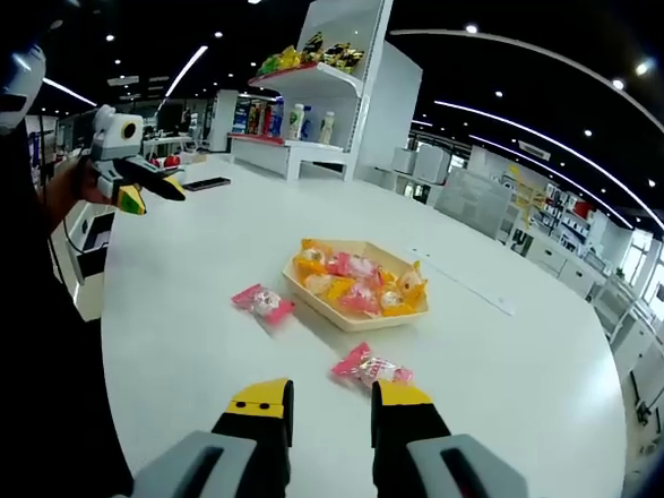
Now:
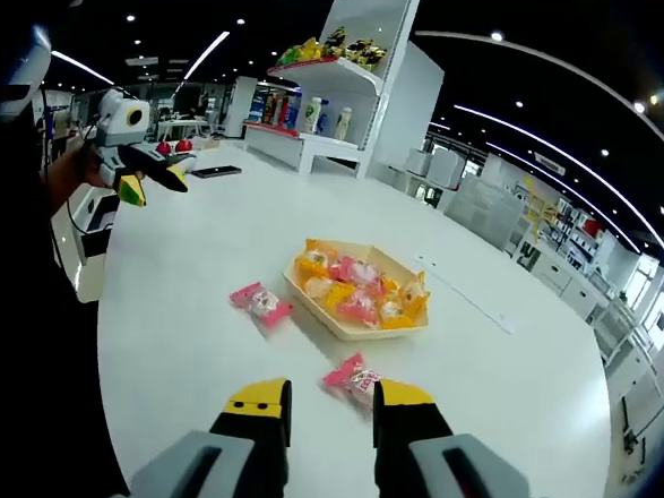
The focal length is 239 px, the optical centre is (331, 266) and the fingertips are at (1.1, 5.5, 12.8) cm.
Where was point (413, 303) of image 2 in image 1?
[411, 292]
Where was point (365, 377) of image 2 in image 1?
[374, 364]
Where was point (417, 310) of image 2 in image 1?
[417, 298]
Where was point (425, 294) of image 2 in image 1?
[423, 282]
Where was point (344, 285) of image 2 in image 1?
[343, 279]
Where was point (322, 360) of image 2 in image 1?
[328, 352]
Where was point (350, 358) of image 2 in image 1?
[356, 347]
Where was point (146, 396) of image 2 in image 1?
[154, 402]
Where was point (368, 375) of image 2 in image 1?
[376, 362]
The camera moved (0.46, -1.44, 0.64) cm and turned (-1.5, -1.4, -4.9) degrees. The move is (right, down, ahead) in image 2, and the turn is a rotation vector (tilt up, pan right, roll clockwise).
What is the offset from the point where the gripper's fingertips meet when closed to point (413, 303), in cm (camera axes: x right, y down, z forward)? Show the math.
In image 1: (411, 292)
Lens distortion: too large to triangulate
Estimated depth ≈ 31.3 cm
Right of the camera ≈ 11.3 cm
Down from the camera ≈ 5.1 cm
From the fingertips = (right, down, depth) - fingertips = (11.3, 5.1, 31.3) - (1.1, 5.5, 12.8) = (10.2, -0.4, 18.5) cm
Between the fingers? no
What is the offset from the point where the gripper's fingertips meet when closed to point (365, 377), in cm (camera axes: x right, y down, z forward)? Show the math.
In image 1: (374, 364)
Lens distortion: too large to triangulate
Estimated depth ≈ 20.7 cm
Right of the camera ≈ 3.3 cm
Down from the camera ≈ 10.5 cm
From the fingertips = (right, down, depth) - fingertips = (3.3, 10.5, 20.7) - (1.1, 5.5, 12.8) = (2.2, 5.0, 7.9) cm
Between the fingers? no
